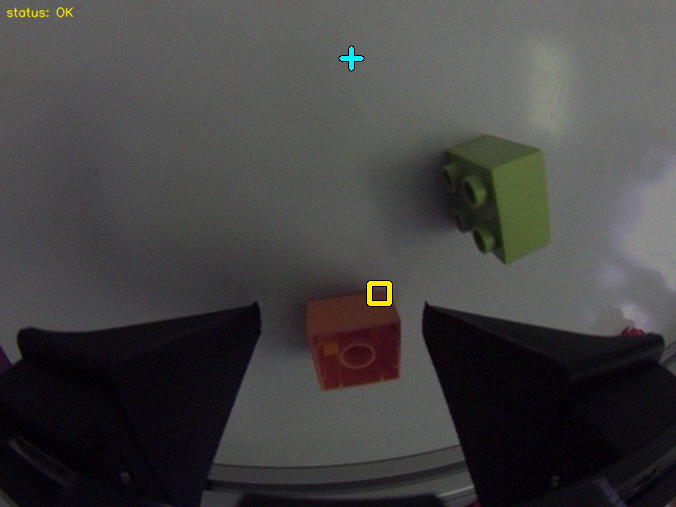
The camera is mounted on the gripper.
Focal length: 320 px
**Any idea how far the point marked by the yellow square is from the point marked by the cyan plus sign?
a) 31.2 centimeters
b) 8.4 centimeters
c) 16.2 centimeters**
b) 8.4 centimeters

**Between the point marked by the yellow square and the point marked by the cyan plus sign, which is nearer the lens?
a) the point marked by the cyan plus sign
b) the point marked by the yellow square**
a) the point marked by the cyan plus sign

